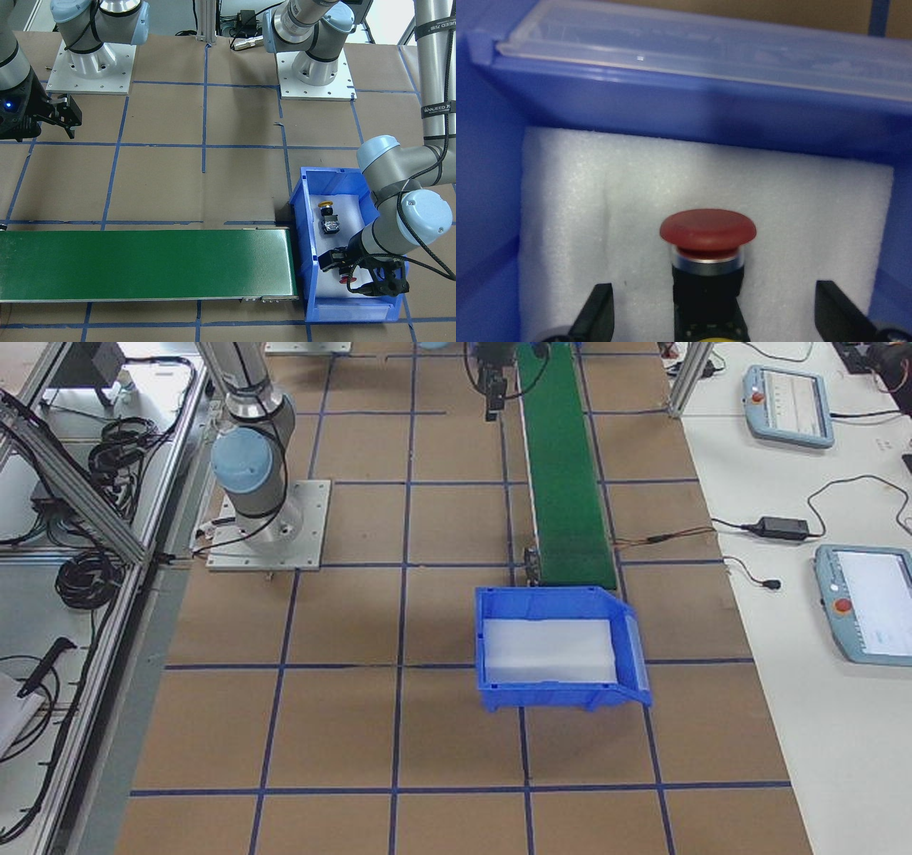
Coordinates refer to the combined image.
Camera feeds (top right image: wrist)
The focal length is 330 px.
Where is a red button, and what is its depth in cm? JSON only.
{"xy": [708, 229], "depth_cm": 13.1}
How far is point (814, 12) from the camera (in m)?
0.17
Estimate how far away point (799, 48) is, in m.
0.13
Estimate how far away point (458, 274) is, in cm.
11.3
